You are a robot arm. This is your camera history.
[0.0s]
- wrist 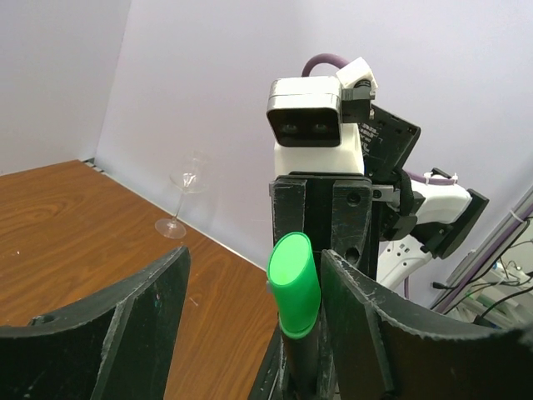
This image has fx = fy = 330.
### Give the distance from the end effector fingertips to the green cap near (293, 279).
1.4 inches.

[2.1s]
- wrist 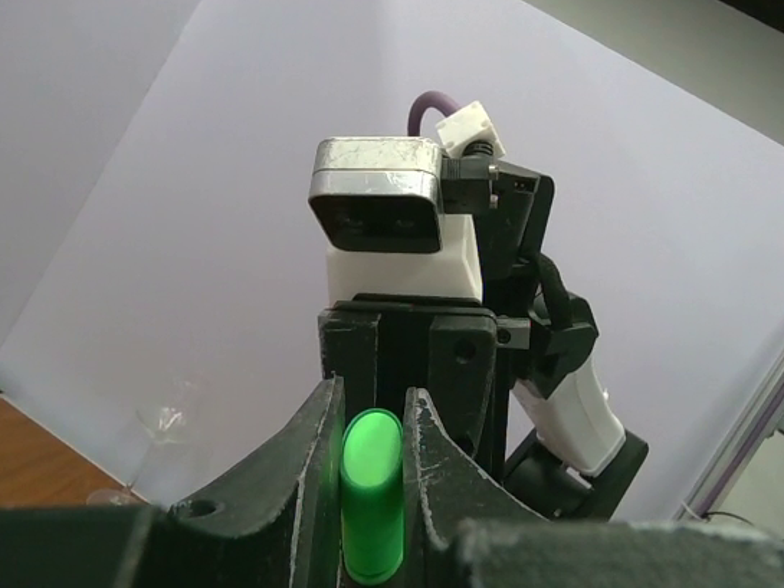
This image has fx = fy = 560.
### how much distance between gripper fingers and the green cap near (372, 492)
1.5 inches.

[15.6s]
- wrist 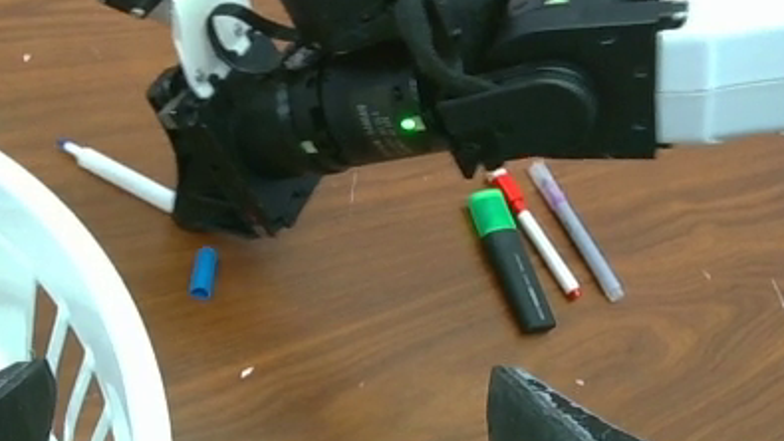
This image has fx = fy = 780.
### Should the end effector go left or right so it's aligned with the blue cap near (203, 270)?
Left.

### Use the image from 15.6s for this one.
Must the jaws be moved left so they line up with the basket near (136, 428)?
Yes.

